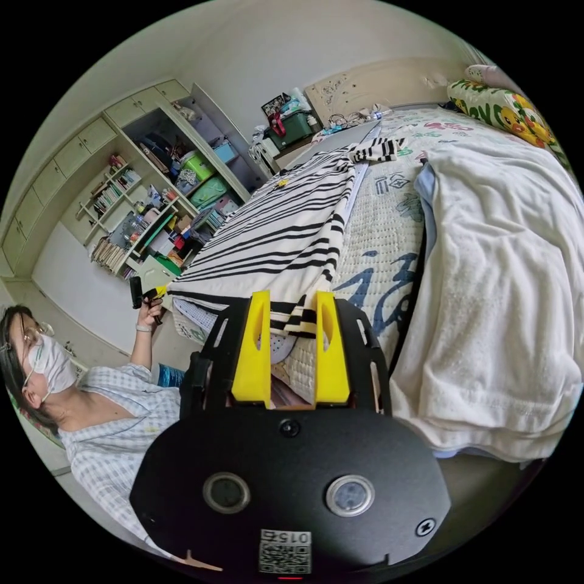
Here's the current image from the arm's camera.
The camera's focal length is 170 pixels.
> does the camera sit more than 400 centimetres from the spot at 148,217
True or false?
false
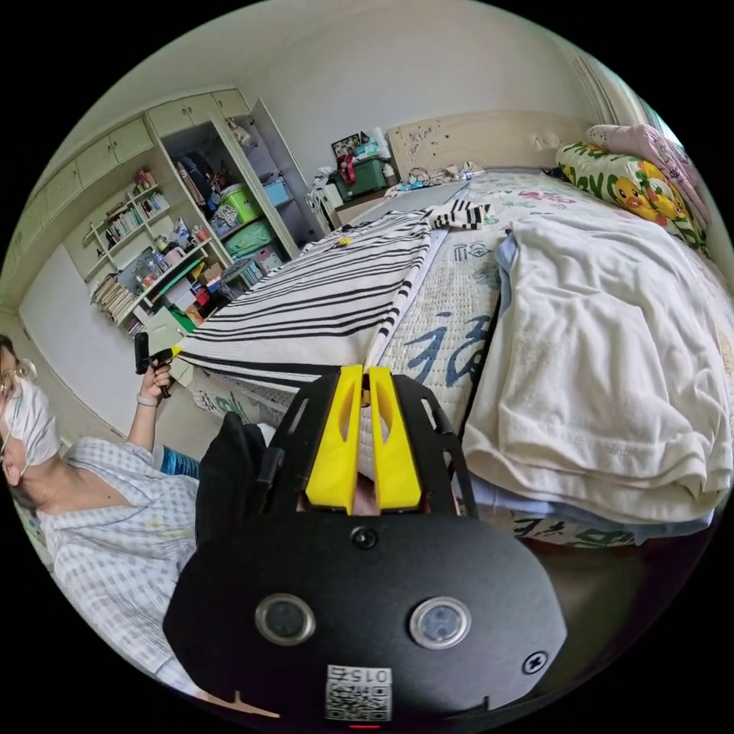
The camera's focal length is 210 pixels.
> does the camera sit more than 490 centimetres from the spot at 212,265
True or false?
false
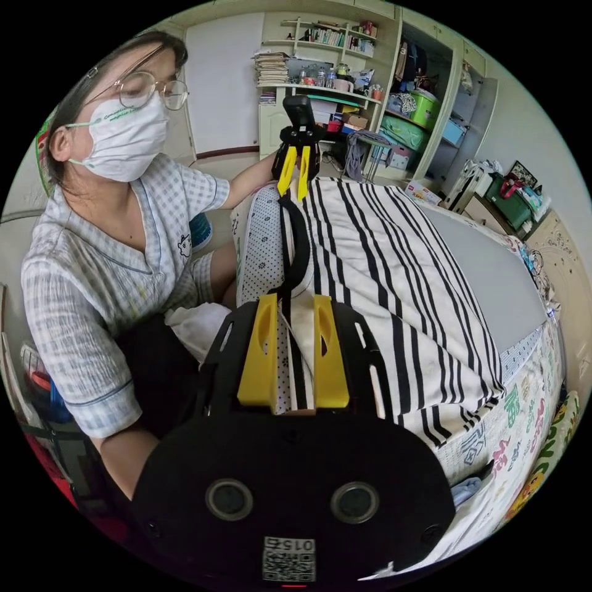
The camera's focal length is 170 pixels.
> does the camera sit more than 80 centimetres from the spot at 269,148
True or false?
true
